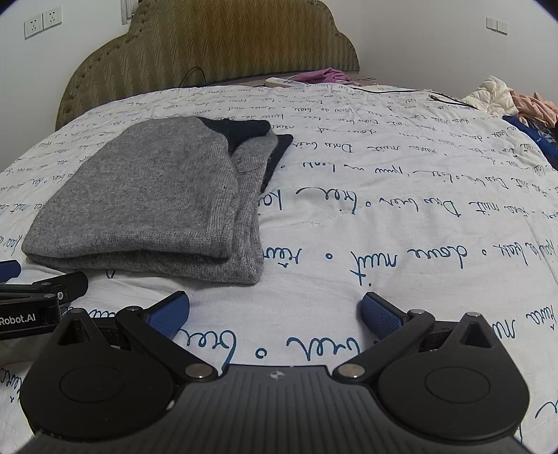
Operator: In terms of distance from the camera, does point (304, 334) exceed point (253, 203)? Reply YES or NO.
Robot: NO
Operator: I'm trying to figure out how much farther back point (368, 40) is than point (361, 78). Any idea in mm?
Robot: 213 mm
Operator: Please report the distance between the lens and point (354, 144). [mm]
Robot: 306 mm
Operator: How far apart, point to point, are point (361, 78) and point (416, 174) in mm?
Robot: 1486 mm
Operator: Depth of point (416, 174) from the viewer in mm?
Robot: 243 mm
